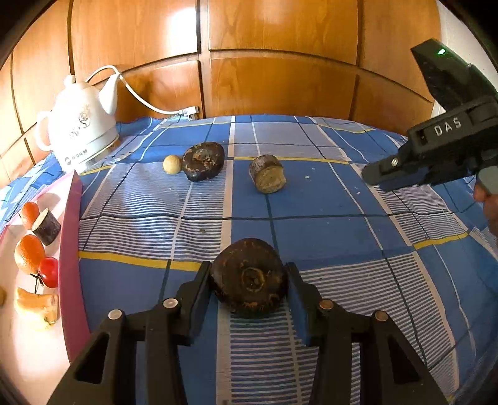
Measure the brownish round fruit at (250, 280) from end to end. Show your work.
Physical size ≈ 4.3 cm
Edges: (231, 244), (267, 313)
Apparent size = √((267 - 231)² + (313 - 244)²) = 78 px
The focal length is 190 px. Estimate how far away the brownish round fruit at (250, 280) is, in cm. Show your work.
Distance = focal length × physical size / apparent size = 190 × 4.3 / 78 = 10.5 cm
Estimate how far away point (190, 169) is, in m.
0.18
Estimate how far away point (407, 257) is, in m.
0.12
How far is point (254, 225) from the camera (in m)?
0.15
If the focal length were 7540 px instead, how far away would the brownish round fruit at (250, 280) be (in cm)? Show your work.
Distance = focal length × physical size / apparent size = 7540 × 4.3 / 78 = 415.7 cm
